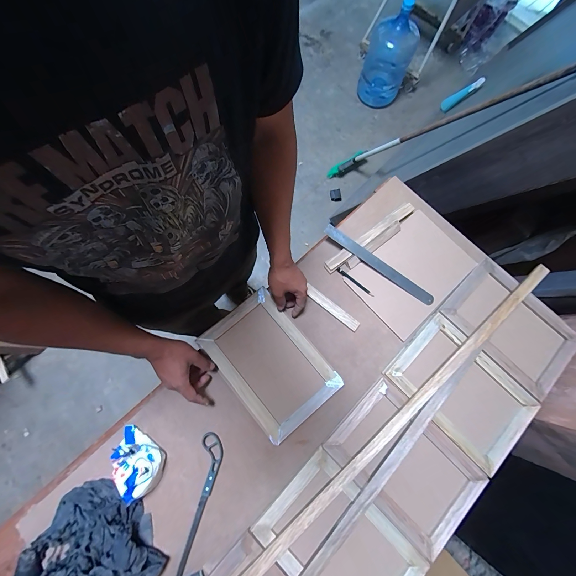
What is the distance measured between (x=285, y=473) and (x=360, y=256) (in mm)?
522

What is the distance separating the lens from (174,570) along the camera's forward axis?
51.9 centimetres

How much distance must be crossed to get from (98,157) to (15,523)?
771 millimetres

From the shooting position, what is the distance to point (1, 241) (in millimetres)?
216

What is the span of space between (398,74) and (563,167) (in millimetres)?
1451

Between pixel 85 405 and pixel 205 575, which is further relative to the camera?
pixel 85 405

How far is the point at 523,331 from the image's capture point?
702mm

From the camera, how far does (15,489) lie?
1190 millimetres

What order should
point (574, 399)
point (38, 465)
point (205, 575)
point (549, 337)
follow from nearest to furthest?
1. point (205, 575)
2. point (574, 399)
3. point (549, 337)
4. point (38, 465)

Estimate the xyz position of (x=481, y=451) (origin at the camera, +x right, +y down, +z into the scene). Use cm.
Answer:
(42.6, 35.9, 58.5)

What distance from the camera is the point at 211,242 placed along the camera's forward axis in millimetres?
366

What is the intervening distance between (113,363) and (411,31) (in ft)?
7.950

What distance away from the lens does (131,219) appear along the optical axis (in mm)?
275

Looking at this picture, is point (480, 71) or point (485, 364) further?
point (480, 71)

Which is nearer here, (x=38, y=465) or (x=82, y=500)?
(x=82, y=500)

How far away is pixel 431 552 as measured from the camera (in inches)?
20.96

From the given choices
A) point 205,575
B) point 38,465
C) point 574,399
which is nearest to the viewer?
point 205,575

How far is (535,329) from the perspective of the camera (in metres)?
0.688

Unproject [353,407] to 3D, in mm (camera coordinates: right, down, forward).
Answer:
(149, 270, 603)

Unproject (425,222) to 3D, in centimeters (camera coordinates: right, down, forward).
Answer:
(37.5, -17.9, 72.5)

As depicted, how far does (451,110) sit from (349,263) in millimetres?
1595

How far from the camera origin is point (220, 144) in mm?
263

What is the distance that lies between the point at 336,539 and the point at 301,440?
0.591 ft
